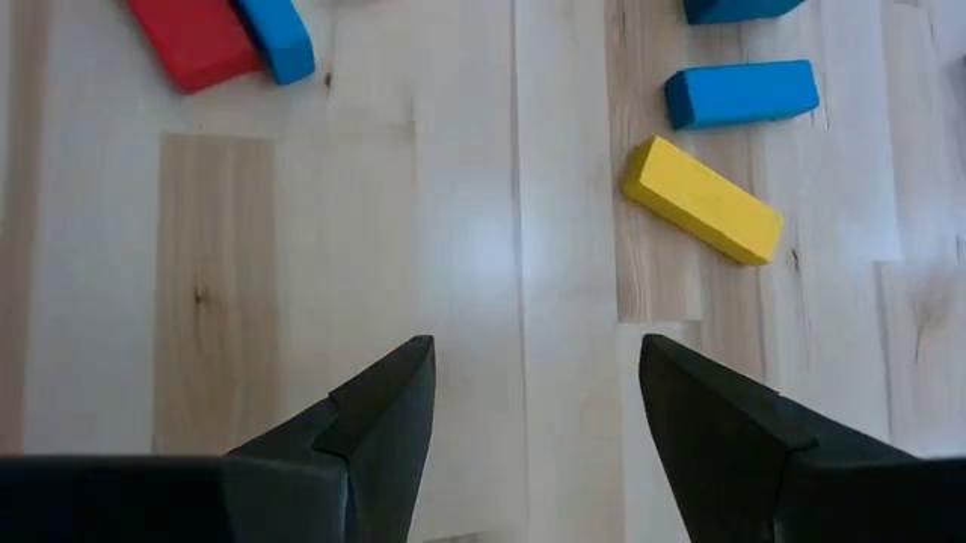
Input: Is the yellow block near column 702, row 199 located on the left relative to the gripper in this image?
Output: No.
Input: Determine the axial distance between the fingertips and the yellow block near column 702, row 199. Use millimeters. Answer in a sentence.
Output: The forward distance from the fingertips along the tool axis to the yellow block near column 702, row 199 is 115 millimeters.
